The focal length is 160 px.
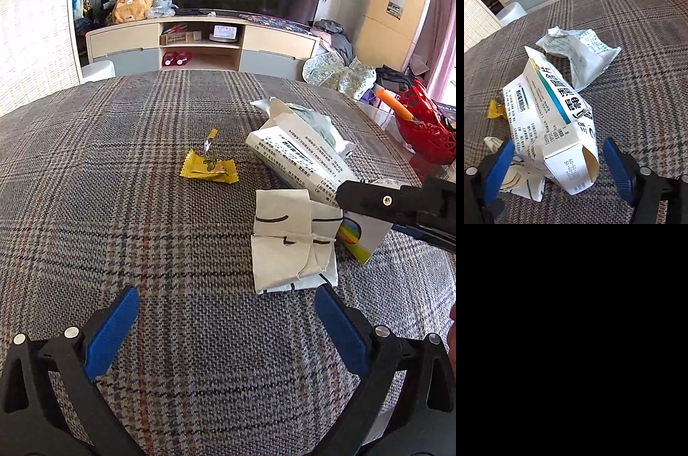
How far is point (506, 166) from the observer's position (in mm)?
92

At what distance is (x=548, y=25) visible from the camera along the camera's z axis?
0.271 m

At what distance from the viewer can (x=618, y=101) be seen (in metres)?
0.152

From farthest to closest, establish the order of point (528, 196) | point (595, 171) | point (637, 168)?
point (528, 196) > point (595, 171) > point (637, 168)

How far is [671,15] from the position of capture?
0.170 metres

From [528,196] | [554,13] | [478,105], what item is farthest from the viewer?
[554,13]

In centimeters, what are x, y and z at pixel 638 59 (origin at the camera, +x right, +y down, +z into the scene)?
(7.5, -6.0, 16.3)

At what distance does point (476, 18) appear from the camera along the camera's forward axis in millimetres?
744

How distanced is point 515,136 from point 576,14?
0.251 meters

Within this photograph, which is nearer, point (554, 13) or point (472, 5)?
point (554, 13)

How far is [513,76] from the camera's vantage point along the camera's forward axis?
0.238 metres

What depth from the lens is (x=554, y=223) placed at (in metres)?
0.120

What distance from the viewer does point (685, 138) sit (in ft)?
0.365

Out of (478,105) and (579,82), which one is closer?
(579,82)

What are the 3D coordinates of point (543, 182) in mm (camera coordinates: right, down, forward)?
(-30, 69, 138)

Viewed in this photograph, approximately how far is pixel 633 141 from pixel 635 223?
3.55 inches

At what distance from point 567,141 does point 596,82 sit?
0.317 ft

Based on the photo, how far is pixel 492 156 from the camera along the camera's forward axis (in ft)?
0.273

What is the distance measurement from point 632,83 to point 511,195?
18.2cm

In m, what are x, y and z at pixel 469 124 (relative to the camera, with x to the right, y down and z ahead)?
(-0.194, 0.026, 0.234)

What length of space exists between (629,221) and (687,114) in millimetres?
107

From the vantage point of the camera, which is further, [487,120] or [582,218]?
[487,120]

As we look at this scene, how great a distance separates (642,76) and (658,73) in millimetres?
19
